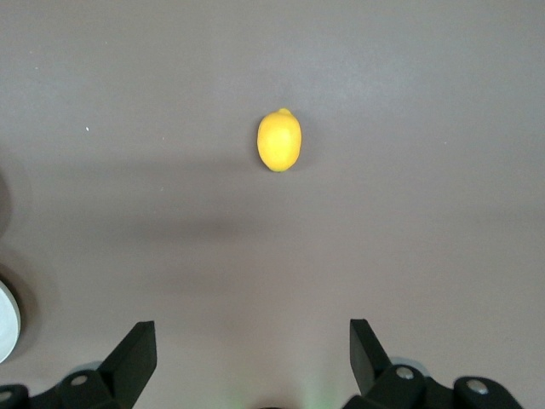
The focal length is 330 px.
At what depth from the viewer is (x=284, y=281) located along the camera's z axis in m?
0.57

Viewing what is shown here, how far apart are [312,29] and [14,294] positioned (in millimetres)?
671

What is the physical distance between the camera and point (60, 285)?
1.893 ft

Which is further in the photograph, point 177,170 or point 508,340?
point 508,340

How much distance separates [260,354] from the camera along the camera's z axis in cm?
61.1

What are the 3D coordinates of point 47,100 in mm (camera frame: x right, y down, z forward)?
(-347, -160, 498)

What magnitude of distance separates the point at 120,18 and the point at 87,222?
32.2 centimetres

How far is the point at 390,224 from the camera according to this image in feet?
1.80

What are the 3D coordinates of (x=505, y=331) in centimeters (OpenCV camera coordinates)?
(42.4, 23.2, 60.0)

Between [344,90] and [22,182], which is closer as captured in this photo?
[344,90]

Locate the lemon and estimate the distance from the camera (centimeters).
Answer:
(279, 141), 46.0 centimeters

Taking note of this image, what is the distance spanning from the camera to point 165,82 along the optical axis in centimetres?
49.2

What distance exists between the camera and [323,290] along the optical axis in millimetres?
579

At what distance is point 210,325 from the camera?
595 millimetres

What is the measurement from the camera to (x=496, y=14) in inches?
18.40

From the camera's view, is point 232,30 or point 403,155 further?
point 403,155

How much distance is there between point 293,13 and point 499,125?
14.11 inches

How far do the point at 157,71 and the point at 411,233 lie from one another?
0.48 m
